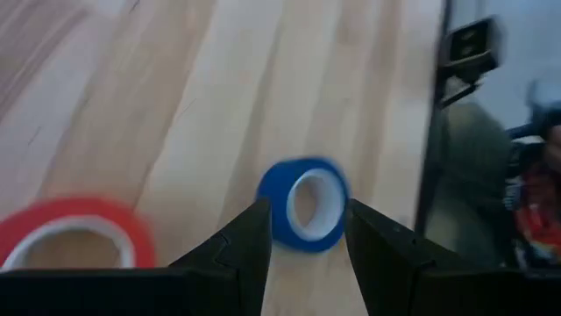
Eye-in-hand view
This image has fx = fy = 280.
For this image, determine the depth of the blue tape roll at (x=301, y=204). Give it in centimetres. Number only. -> 21.0
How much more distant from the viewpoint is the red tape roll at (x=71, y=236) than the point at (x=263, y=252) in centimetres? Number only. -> 5.0
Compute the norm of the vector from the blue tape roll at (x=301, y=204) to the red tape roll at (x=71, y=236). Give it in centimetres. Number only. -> 13.8
